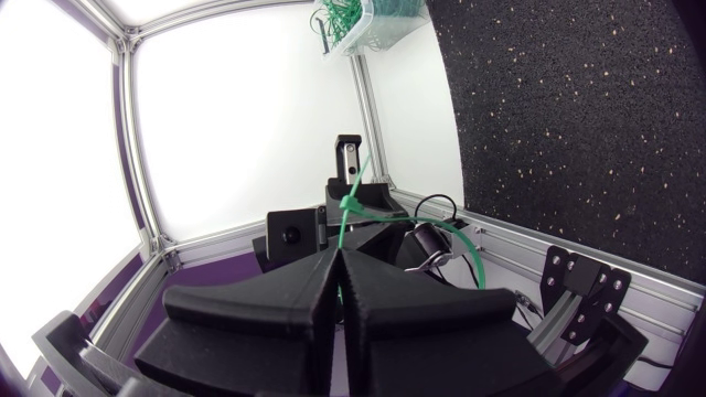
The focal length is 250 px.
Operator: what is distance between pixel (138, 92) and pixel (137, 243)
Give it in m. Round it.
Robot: 0.46 m
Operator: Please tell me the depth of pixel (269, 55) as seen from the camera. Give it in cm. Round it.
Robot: 67 cm
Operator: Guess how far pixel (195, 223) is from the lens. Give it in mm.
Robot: 672 mm
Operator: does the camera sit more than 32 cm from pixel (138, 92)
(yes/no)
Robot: yes
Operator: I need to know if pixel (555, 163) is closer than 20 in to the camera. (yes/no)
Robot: yes
